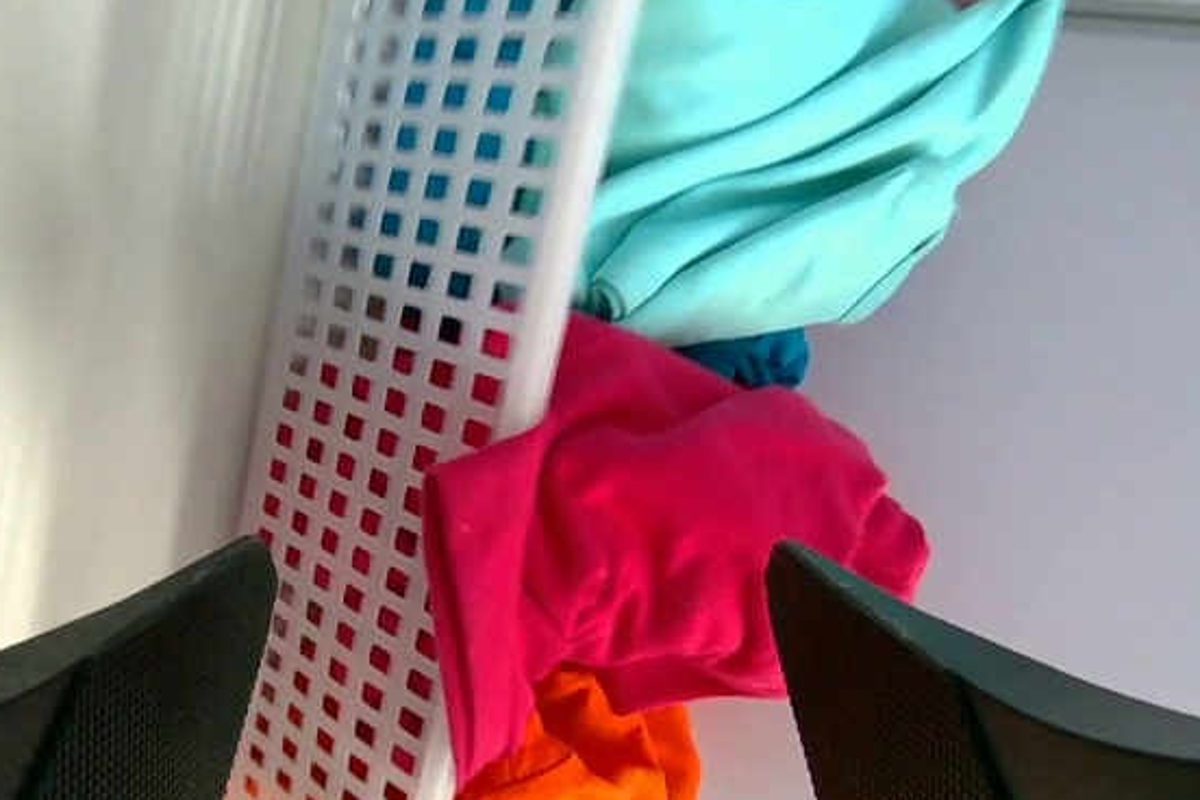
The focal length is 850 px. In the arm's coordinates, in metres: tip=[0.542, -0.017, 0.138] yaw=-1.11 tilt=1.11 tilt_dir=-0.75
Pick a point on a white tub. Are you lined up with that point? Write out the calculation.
White tub: pixel (418, 359)
Going straight down, the gripper lands at: (58, 387)
Offset right in the image ≈ 0.046 m
Offset up in the image ≈ 0.004 m
Image right, in the arm's axes = (cos(yaw), sin(yaw)) = (cos(-1.11), sin(-1.11)) = (0.445, -0.896)
Image up, in the arm's axes = (-sin(yaw), cos(yaw)) = (0.896, 0.445)
Move = offset right × image right + offset up × image up = 0.046 × (0.445, -0.896) + 0.004 × (0.896, 0.445) = (0.024, -0.039) m
Target = tip + move = (0.542, -0.017) + (0.024, -0.039) = (0.566, -0.056) m
Length of the move = √(0.024² + (-0.039)²) = 0.046 m
Lined up (within 0.02 m)? 0.046 ≥ 0.02, so no
